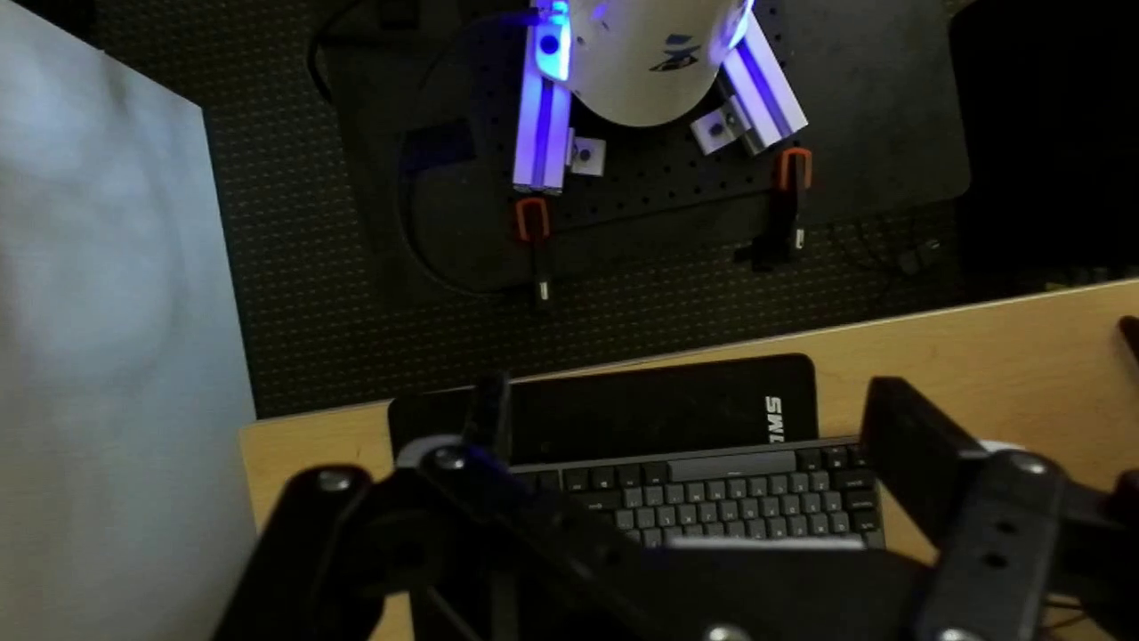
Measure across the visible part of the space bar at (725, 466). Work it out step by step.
True size ≈ 11.7 cm
Edges: (670, 471), (795, 460)
Size in pixels = sqrt((795 - 670)^2 + (471 - 460)^2) = 125 px
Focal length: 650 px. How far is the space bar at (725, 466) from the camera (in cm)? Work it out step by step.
Distance from the camera = focal length * true size / size in pixels = 650 * 11.7 / 125 = 60.8 cm
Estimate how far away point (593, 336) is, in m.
1.429
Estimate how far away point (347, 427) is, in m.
0.622
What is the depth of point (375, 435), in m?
0.623
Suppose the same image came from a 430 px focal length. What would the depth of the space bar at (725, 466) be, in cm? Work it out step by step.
Distance from the camera = focal length * true size / size in pixels = 430 * 11.7 / 125 = 40.2 cm
